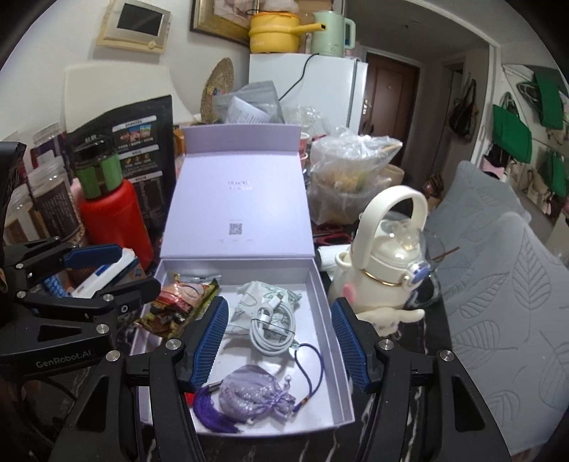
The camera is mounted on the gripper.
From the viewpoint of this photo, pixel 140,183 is 12.8 inches away.
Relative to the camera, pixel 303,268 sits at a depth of 12.5 inches.
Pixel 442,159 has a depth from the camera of 79.1 inches.
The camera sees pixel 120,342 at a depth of 8.9 inches.
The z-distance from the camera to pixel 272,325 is 9.0 inches.
